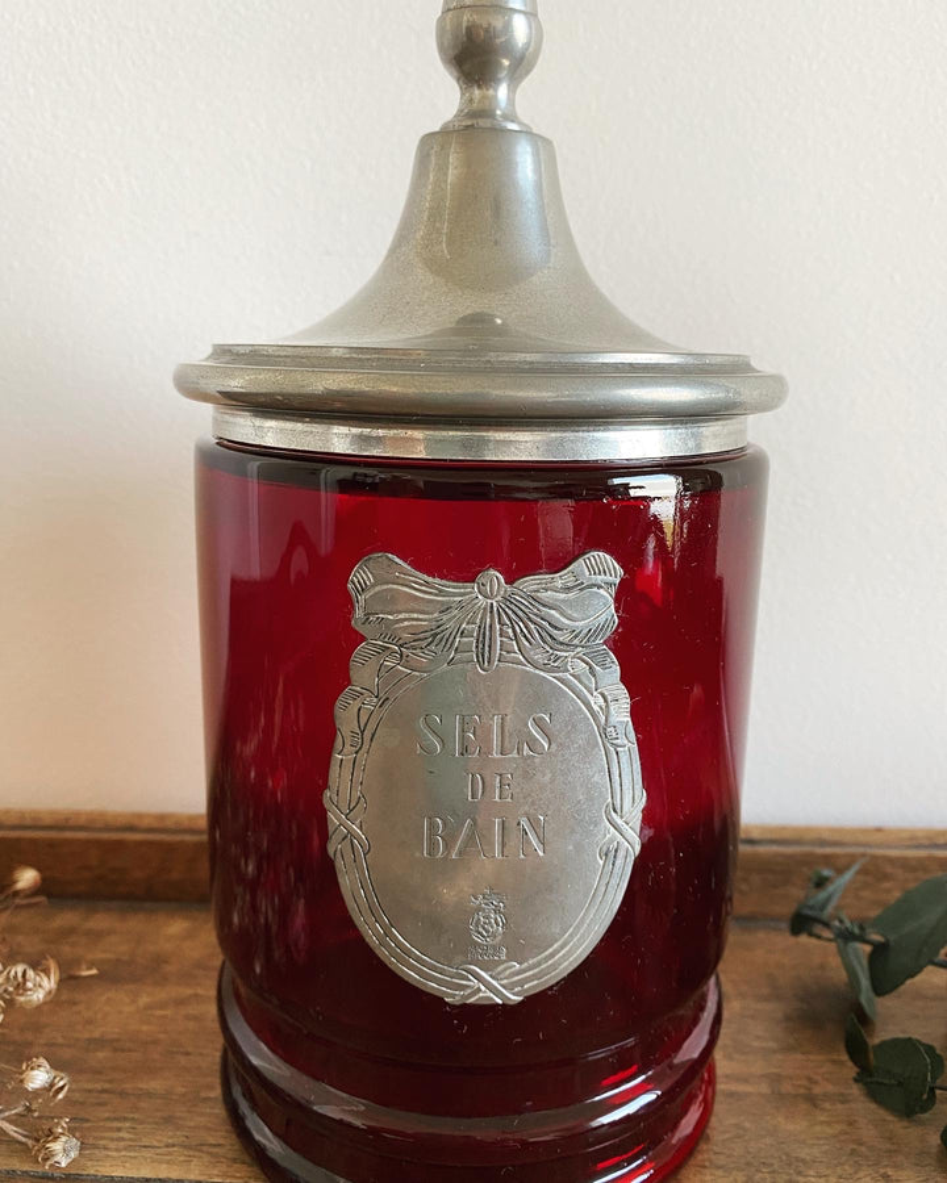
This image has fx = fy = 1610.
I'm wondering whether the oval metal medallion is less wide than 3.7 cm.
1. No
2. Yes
1.
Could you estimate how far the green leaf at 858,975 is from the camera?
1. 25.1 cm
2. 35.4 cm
2.
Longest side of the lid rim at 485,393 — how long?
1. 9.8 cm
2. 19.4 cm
1.
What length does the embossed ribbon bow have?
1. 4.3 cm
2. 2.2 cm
1.
